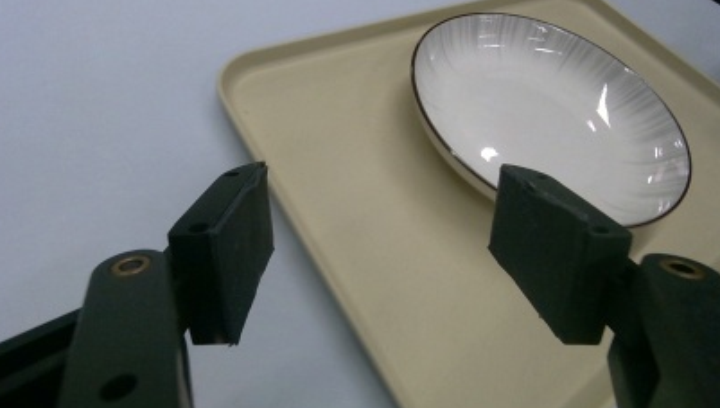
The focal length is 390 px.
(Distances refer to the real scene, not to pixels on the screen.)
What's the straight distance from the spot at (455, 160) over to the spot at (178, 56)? Approximately 18.7 cm
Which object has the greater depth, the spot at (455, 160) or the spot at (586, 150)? The spot at (586, 150)
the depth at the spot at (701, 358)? Approximately 5.2 cm
